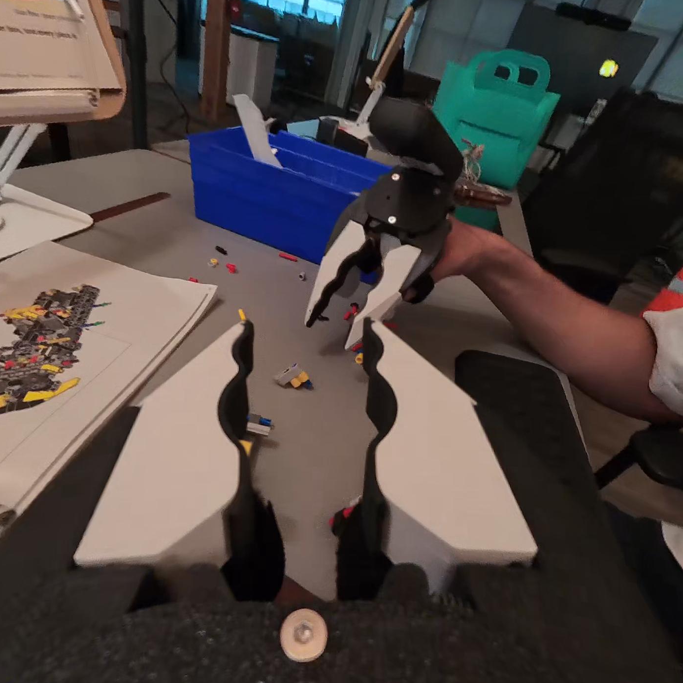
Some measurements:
1. Could you estimate how far point (32, 547) is from the camera? [mm]
58
2. Guess how far point (618, 221) is from the lens. [mm]
1100
3. In terms of depth, which comes first from the camera: point (427, 594) or point (444, 441)?
point (427, 594)
4. Estimate how far from the lens point (507, 454) is. [mm]
82
5. Let me know the depth of point (505, 128). [mm]
1210
6. Could you estimate how far point (247, 189) is from the camera? [mm]
497
